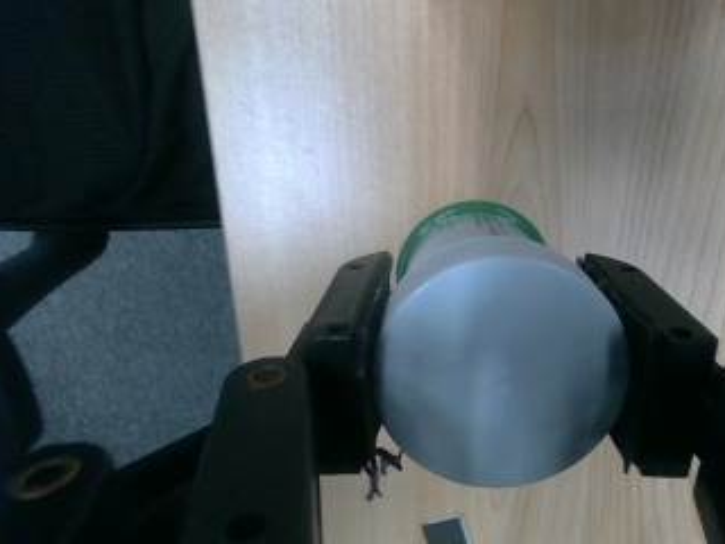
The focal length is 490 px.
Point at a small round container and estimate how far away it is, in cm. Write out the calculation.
Position in the image: (501, 357)
Edges: (386, 319), (627, 381)
Span in the image = √((627 − 386)² + (381 − 319)²) = 249 px
True span ≈ 4.0 cm
Depth = focal length × true span / span in the image = 490 × 4.0 / 249 = 7.9 cm
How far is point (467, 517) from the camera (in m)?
0.264
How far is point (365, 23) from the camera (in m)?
0.188
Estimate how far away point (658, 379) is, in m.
0.074
